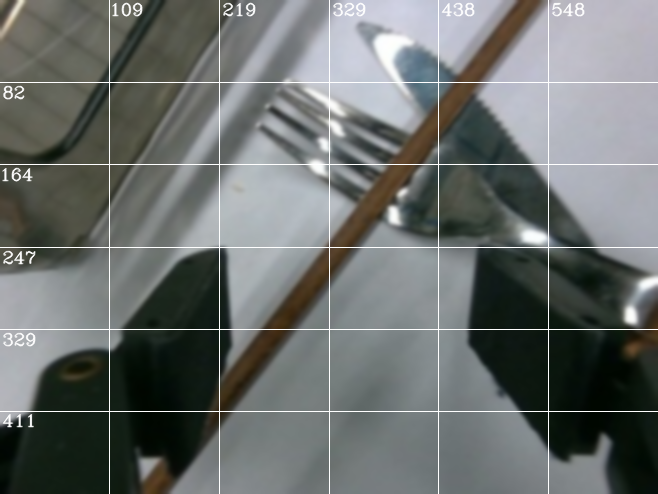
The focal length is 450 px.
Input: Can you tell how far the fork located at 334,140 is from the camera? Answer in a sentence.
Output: Seen from the camera, the fork located at 334,140 lies at a depth of 5.0 inches.
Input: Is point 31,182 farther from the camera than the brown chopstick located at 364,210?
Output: No
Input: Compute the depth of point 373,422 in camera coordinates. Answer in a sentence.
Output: Point 373,422 sits 5.0 inches from the camera.
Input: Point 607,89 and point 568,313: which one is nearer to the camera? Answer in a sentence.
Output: Between point 607,89 and point 568,313, the lens is nearest to point 568,313.
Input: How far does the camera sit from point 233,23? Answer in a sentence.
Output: The estimated depth of point 233,23 from the camera is 5.0 inches.
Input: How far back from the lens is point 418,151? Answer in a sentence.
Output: Point 418,151 appears at a camera distance of 4.8 inches.
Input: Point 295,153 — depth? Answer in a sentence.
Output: The distance from the camera to point 295,153 is 5.0 inches.
